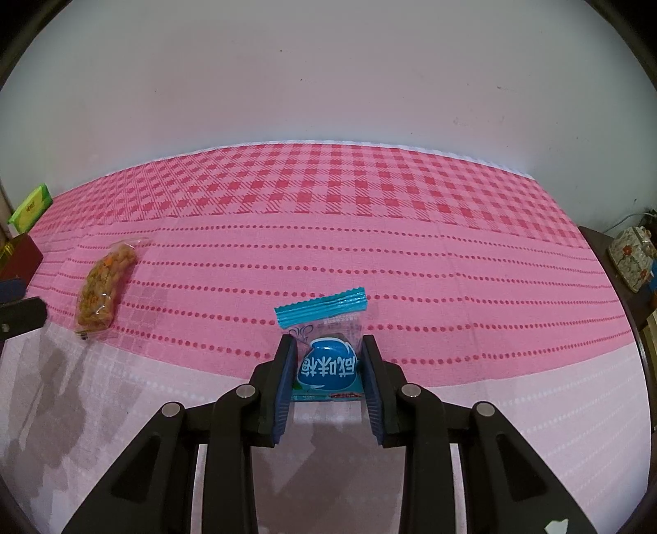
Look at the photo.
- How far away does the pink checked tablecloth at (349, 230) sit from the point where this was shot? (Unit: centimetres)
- 18.8 cm.
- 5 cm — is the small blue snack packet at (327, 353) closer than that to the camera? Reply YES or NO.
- NO.
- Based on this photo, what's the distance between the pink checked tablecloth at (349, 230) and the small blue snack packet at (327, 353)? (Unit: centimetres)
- 11.2 cm.
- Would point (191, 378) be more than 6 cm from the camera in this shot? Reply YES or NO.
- YES.
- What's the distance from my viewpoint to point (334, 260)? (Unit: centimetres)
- 16.8 cm.
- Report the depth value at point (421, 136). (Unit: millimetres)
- 294 mm.
